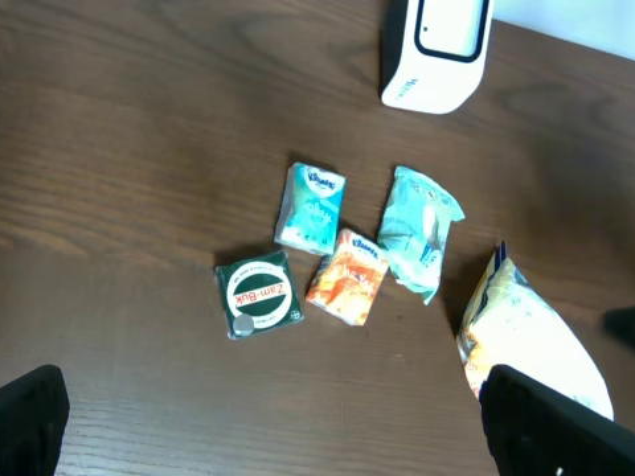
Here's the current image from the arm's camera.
To get the pale green packet near (x=421, y=209) sliding toward the teal pouch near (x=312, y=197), which side of it do I hit, left or right, camera view?
Answer:
right
To wedge a folded napkin into the gap between the pale green packet near (x=421, y=209) and the teal pouch, which side of the teal pouch should it go against, from the camera's view: right or left?
Answer:
right
